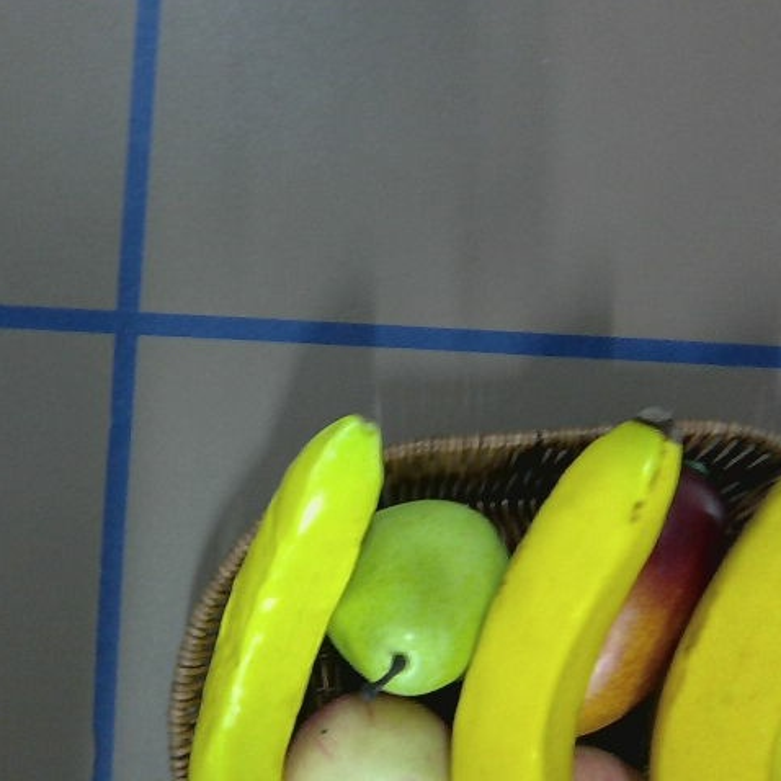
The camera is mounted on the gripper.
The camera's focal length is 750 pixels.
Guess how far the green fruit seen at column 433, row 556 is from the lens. 264 millimeters.
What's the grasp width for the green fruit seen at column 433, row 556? 46 millimeters.
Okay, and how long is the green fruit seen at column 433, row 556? 71 millimeters.
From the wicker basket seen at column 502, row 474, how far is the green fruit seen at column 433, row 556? 70 millimeters.
